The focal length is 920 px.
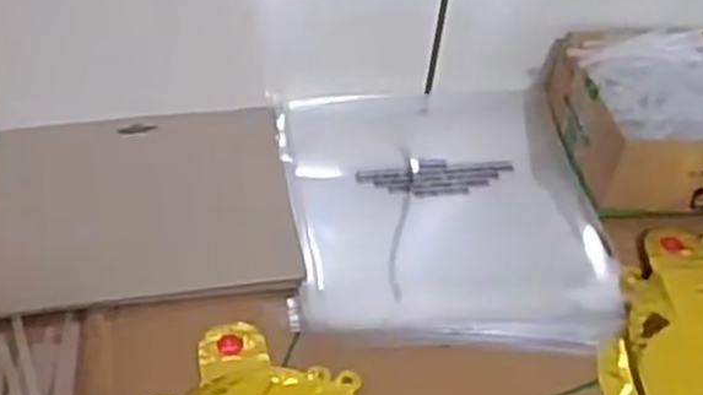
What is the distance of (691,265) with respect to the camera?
24.31 inches

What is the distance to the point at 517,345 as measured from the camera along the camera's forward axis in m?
0.57

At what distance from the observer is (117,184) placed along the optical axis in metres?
0.66

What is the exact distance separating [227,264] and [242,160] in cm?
7.9

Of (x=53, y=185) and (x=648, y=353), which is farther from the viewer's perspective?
(x=53, y=185)

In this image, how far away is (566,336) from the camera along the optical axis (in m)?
0.57

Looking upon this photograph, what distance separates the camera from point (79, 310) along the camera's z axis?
0.56m

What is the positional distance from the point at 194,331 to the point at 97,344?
0.187 ft

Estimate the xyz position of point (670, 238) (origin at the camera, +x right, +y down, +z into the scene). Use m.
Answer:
(0.221, 0.029, 0.636)

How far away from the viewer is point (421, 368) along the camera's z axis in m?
0.55

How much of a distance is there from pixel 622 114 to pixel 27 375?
42.1 centimetres

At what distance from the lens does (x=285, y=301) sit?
582 millimetres

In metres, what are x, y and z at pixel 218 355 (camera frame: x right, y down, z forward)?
(-0.079, 0.094, 0.543)

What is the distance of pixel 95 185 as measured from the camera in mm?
657

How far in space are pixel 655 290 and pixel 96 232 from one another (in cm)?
38.7

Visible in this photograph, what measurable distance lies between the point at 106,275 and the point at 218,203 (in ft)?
0.32

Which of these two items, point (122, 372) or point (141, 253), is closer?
point (122, 372)

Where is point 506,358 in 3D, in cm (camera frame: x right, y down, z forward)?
(9.5, 10.0, 56.3)

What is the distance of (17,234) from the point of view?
2.058 feet

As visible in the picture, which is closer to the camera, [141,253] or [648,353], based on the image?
[648,353]

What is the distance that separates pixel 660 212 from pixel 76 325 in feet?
1.33
